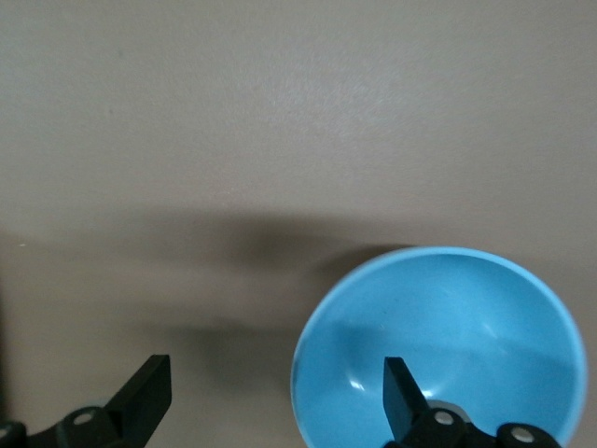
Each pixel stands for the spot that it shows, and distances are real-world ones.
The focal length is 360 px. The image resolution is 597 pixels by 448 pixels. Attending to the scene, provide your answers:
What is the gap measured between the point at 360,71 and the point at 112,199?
0.160 metres

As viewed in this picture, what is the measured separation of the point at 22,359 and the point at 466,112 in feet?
1.020

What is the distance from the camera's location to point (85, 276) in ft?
0.723

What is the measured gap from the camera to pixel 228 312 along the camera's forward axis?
22.1 cm

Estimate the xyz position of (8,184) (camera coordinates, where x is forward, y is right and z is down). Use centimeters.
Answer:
(21.2, -17.3, -2.6)

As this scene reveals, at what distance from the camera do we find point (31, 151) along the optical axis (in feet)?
0.683

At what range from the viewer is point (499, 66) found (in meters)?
0.193

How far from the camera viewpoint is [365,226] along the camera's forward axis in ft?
0.688

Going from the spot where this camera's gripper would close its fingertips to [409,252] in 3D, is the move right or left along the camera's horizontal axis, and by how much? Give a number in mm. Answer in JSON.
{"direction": "right", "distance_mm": 63}

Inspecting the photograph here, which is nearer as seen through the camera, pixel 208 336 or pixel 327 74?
pixel 327 74

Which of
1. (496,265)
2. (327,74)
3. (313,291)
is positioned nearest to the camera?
(496,265)

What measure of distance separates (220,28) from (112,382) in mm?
225

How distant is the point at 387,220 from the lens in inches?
8.22

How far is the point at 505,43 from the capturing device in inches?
7.51

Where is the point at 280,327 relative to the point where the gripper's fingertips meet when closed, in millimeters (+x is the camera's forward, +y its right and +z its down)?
(58, -3, -1)

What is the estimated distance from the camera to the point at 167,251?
21.6cm

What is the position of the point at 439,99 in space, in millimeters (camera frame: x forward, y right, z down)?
(197, 76, -70)

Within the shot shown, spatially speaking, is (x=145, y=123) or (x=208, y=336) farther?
(x=208, y=336)

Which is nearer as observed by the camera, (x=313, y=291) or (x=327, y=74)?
(x=327, y=74)

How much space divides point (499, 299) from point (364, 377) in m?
0.088

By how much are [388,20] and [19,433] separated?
0.744 ft

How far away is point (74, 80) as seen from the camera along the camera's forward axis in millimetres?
201

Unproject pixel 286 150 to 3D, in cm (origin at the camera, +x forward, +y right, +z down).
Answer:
(20.4, -0.8, -4.4)

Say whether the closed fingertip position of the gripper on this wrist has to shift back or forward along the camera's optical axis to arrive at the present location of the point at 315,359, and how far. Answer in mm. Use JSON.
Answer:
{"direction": "forward", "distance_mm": 28}

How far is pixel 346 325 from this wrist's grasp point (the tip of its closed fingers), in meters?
0.055

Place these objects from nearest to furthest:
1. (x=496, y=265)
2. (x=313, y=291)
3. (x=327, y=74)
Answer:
(x=496, y=265) < (x=327, y=74) < (x=313, y=291)

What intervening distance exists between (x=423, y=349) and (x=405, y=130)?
4.99 inches
